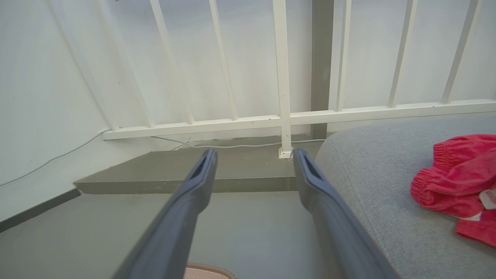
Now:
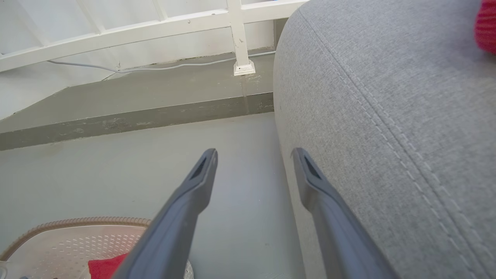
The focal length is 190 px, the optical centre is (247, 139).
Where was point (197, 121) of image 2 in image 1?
[247, 191]
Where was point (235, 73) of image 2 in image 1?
[280, 157]
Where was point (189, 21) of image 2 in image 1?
[252, 121]
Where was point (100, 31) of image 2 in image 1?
[191, 123]
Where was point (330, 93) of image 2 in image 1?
[349, 205]
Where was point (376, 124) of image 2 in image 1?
[369, 228]
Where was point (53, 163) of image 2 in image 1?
[134, 211]
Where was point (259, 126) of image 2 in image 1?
[298, 202]
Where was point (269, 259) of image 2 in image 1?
out of view
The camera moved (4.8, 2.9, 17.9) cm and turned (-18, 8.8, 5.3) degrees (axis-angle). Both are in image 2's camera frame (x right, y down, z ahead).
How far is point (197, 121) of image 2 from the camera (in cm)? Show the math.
In image 1: (247, 191)
Lens distortion: small
Corrected for the turn = (247, 191) rotated by (18, -8.8, -5.3) degrees = (220, 131)
Disparity in x = 220 - 197 = 23 px
Pixels from centre = 220 - 247 = -27 px
Depth = (focal length * move right - pixels from centre * move ahead) / disparity = (190 * 4.8 - (-27) * 17.9) / 23 = (912 - (-483.3)) / 23 = 1395.3 / 23 = 60.7 cm
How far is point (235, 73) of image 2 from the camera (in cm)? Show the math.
In image 1: (280, 157)
Lens distortion: small
Corrected for the turn = (280, 157) rotated by (18, -8.8, -5.3) degrees = (249, 95)
Disparity in y = 95 - 73 = 22 px
Pixels from centre = 95 - 139 = -44 px
Depth = (focal length * move down - pixels from centre * move ahead) / disparity = (190 * 2.9 - (-44) * 17.9) / 22 = (551 - (-787.6)) / 22 = 1338.6 / 22 = 60.8 cm
